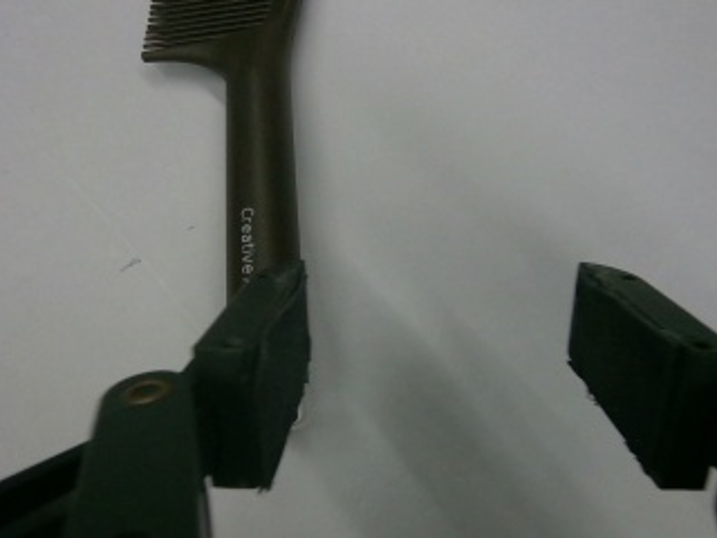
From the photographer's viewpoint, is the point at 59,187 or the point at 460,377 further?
the point at 59,187

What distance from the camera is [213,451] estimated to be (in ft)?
0.23

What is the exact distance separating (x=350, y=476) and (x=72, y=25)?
167 mm

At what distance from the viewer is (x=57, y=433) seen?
0.13 meters

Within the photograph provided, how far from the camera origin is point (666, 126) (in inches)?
5.82

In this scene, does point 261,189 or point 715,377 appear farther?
point 261,189

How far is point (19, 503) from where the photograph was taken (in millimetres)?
62

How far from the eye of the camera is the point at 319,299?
138 millimetres

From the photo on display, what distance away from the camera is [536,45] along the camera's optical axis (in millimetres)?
158

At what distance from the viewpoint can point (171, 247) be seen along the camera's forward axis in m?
0.14

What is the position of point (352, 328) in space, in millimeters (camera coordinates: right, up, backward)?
(-1, -16, -135)

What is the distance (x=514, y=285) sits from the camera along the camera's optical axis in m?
0.14

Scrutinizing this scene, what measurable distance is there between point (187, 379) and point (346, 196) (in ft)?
0.29

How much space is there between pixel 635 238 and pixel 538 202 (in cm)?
3.0

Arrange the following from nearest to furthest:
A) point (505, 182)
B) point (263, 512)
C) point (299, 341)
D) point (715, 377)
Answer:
point (715, 377)
point (299, 341)
point (263, 512)
point (505, 182)

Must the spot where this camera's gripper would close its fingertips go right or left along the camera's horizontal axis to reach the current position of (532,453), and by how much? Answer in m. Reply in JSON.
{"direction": "right", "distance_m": 0.027}

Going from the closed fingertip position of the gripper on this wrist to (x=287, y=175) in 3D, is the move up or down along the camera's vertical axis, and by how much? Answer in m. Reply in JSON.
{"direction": "up", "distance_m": 0.031}

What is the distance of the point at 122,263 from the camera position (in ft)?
0.47

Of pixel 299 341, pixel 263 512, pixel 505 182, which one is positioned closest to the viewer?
pixel 299 341

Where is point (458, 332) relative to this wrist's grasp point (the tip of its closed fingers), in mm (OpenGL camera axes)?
(9, -11, -22)

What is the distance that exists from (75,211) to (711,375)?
15.9 cm

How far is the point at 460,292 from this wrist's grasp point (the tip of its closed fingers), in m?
0.03

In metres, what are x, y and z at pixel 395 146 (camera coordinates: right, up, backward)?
(0.012, 0.038, -0.150)

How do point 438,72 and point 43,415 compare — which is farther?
point 438,72

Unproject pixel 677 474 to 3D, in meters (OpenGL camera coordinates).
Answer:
(0.047, -0.030, -0.068)

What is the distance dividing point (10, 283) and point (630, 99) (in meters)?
0.20
